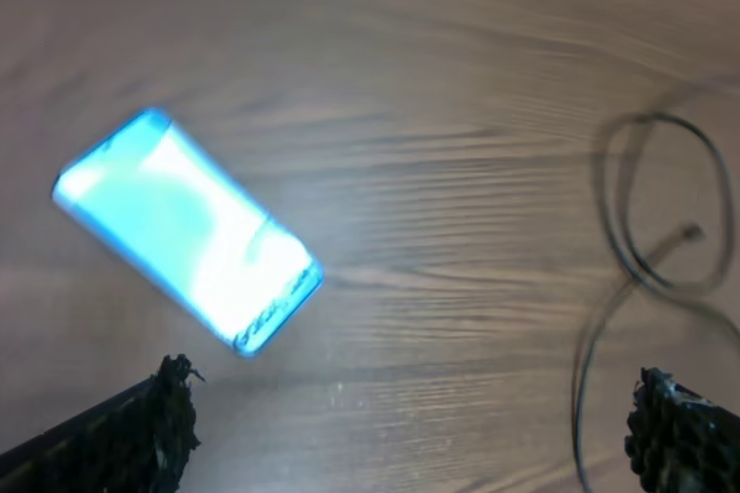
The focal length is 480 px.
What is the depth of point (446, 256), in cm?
38.0
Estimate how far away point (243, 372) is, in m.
0.310
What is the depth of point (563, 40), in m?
0.459
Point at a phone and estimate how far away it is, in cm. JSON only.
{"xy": [149, 193], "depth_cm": 29.4}
